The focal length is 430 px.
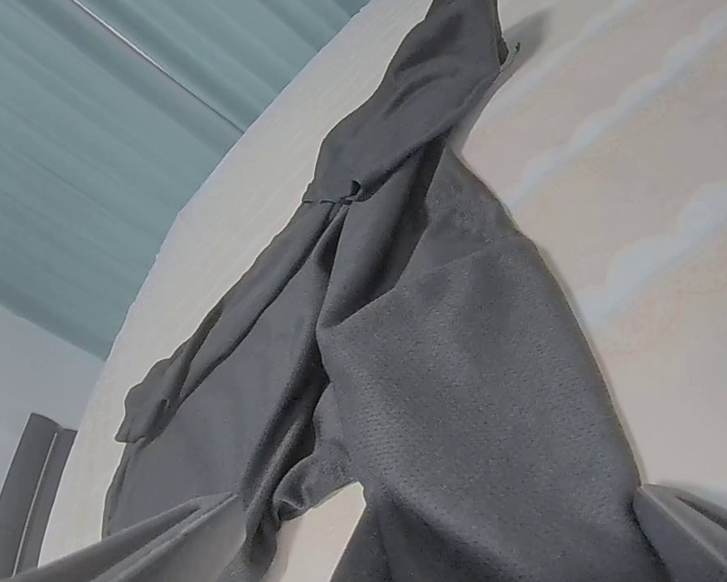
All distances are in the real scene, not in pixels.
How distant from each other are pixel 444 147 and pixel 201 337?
28.1cm

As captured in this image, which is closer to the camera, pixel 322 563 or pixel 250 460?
pixel 322 563

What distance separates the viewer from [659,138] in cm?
13.5

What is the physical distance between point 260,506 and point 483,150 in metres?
0.209

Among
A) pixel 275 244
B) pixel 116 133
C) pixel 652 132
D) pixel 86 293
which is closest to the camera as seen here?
pixel 652 132

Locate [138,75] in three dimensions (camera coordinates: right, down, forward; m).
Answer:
(-0.866, -0.796, 1.441)

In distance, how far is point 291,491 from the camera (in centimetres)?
18.1

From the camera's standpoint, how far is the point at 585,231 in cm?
14.2

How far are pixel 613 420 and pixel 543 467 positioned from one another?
0.075 feet

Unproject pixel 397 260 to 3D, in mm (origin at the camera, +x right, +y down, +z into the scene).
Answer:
(16, -15, 208)

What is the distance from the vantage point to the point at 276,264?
33.3 cm

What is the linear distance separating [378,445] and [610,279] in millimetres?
91

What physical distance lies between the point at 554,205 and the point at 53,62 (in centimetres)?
194.6

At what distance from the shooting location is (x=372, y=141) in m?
0.271

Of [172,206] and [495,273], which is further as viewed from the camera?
[172,206]

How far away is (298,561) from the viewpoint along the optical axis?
6.44 inches

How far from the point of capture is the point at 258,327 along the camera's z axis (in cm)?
31.1

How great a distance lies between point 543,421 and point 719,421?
1.85 inches

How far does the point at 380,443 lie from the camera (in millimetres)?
126

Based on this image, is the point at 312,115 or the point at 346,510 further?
the point at 312,115

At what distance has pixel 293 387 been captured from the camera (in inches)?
8.20

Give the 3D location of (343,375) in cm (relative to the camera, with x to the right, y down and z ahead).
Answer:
(-0.7, 2.9, 14.8)

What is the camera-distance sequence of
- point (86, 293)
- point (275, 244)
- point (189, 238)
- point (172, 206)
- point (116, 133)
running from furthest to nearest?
1. point (86, 293)
2. point (172, 206)
3. point (116, 133)
4. point (189, 238)
5. point (275, 244)
